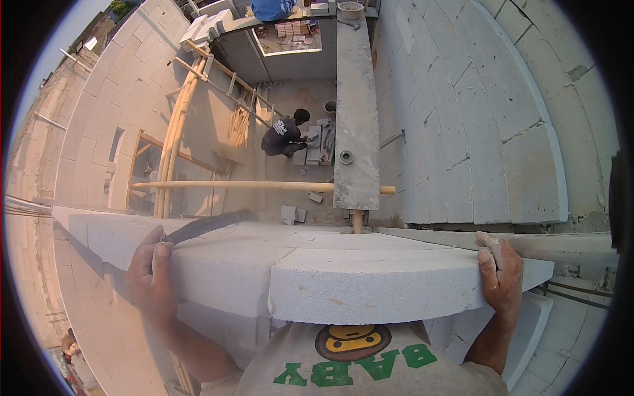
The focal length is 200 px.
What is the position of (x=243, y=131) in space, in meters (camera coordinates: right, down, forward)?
(-1.456, -1.409, 3.671)

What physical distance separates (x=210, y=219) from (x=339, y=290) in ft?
1.008

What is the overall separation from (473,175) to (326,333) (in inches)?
29.09

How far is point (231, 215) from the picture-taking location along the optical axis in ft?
1.523

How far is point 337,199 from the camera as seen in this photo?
1.294 m

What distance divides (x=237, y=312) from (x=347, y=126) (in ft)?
4.486

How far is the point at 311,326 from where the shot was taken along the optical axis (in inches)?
11.52

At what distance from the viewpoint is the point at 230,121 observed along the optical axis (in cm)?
357.2

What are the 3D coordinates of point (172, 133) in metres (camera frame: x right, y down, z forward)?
(-1.550, -0.738, 1.676)

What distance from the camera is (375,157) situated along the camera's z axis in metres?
1.316

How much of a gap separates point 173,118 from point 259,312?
2356mm

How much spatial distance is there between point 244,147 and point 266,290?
3.858m

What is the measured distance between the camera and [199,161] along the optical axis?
2978 mm

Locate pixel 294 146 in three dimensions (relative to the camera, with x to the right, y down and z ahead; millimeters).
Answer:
(-307, -779, 2761)

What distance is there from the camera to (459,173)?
2.304ft

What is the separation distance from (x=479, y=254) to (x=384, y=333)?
6.94 inches

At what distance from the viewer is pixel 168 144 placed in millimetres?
1658

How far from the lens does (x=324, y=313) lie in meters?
0.225
